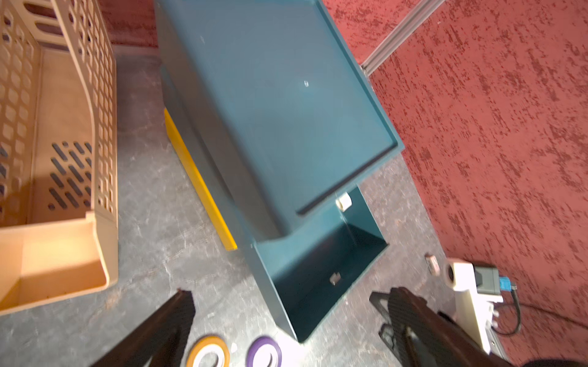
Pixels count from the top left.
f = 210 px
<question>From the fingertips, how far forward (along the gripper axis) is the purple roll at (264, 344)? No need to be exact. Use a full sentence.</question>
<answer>The remaining forward travel before the fingers are even with the purple roll at (264, 344) is 112 millimetres.</answer>
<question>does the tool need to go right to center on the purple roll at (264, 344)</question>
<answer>Nope</answer>
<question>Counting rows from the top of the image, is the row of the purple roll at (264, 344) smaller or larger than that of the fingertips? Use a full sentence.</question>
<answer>The row number is larger for the purple roll at (264, 344).</answer>
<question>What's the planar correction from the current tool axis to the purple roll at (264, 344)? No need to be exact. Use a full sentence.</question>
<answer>The sideways and vertical offset from the gripper's axis to the purple roll at (264, 344) is 41 millimetres to the left and 258 millimetres down.</answer>
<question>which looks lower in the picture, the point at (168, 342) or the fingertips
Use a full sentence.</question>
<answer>The point at (168, 342) is lower in the picture.</answer>
